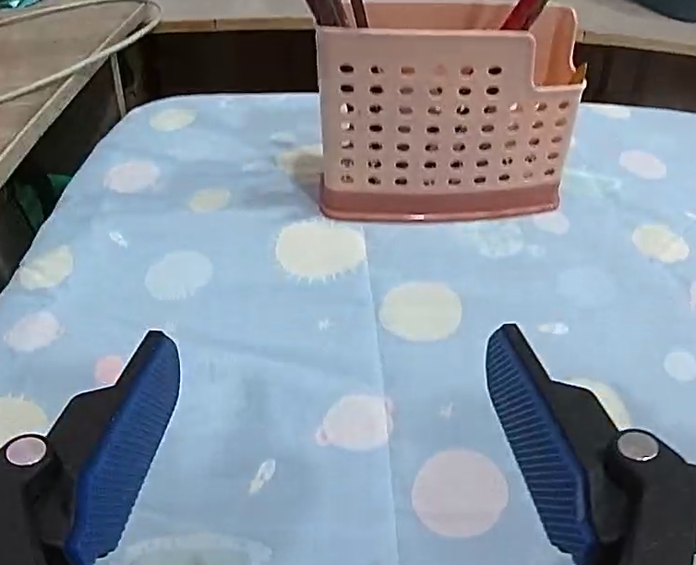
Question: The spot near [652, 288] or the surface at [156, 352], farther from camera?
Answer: The spot near [652, 288].

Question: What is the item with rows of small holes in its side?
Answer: A plastic utensil holder

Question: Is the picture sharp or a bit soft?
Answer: The picture is a bit soft, with fine details slightly smeared.

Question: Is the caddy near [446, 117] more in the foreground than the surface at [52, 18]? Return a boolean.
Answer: True

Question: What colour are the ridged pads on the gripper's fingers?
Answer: The ridged pads are dark blue.

